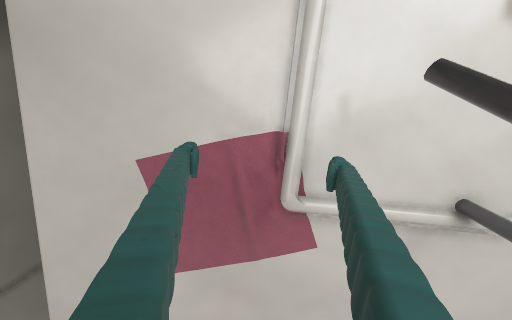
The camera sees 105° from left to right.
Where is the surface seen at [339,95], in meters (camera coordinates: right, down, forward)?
(0.163, -0.126, 0.389)

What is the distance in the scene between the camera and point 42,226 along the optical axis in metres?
0.48

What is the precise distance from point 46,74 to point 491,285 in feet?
3.62

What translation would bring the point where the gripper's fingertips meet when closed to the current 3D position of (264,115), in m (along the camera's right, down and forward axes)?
(0.007, -0.098, 0.108)

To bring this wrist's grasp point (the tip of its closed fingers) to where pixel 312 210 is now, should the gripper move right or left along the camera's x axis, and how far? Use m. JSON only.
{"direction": "right", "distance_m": 0.108}

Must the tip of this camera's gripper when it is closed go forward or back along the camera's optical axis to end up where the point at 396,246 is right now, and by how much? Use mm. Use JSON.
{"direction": "back", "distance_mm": 209}

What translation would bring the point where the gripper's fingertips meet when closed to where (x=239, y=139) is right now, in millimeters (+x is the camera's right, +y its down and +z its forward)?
(-45, -50, 117)

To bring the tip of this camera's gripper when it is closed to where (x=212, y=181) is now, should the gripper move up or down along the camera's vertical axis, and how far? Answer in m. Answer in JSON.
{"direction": "down", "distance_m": 0.041}

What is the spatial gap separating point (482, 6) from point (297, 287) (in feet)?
2.21

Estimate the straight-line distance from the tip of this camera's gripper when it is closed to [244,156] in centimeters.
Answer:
13.0

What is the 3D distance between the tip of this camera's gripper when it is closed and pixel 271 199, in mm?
161

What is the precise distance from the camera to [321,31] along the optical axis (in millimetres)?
358

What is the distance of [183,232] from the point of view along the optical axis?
46.9 centimetres

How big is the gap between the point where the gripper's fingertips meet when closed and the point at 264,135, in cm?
12.9

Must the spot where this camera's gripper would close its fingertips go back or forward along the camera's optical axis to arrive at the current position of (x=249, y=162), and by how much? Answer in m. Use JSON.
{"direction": "forward", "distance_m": 0.128}

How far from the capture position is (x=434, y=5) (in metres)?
0.35

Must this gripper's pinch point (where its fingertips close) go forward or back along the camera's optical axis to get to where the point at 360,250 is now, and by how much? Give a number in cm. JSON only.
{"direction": "back", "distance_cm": 20.7}

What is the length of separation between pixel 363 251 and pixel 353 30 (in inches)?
16.23

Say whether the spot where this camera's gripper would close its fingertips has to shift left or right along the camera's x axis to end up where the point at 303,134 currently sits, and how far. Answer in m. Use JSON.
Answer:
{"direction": "right", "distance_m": 0.082}

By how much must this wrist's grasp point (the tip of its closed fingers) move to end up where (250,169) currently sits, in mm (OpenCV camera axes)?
(-23, 15, 131)
